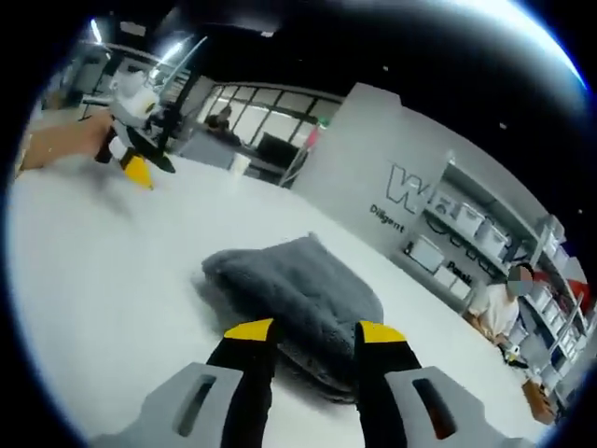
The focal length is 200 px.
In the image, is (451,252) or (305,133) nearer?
(451,252)

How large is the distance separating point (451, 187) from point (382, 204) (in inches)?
38.78

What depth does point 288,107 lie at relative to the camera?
3632 millimetres

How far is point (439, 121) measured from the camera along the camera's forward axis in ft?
6.552

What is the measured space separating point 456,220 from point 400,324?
1.774 m

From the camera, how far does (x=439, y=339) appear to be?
1.191ft

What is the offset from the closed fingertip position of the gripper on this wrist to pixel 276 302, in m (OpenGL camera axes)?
(-0.036, 0.001, -0.016)

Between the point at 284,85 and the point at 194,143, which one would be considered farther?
the point at 284,85

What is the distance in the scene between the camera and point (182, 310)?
0.141 m

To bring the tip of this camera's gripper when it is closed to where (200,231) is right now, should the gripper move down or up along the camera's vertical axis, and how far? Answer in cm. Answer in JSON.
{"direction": "up", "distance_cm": 5.6}

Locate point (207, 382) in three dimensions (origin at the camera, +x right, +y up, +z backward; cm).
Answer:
(-4.4, -6.4, -5.8)

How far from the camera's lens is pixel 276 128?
377.5 cm

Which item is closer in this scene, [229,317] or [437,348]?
[229,317]

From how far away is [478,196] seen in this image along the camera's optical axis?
1696 millimetres

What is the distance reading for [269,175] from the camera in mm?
2735

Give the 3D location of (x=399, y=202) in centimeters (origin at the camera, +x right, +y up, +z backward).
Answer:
(118.5, 39.8, -238.4)

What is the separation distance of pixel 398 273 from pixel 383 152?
218.0 cm

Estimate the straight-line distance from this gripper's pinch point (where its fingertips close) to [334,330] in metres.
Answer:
0.019

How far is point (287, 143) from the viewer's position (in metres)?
3.476

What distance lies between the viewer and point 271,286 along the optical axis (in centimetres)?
15.1

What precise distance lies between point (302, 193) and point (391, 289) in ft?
8.138

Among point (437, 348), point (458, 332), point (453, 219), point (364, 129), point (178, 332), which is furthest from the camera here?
point (364, 129)

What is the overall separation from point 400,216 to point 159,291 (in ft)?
8.574

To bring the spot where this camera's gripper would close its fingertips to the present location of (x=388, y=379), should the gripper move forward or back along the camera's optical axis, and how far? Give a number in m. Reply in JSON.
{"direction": "back", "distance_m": 0.068}

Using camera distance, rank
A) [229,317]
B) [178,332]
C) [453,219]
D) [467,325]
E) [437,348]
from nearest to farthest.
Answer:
[178,332]
[229,317]
[437,348]
[467,325]
[453,219]

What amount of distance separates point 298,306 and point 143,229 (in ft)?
0.714

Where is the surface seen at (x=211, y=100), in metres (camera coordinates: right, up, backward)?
(-3.033, 4.089, -4.543)
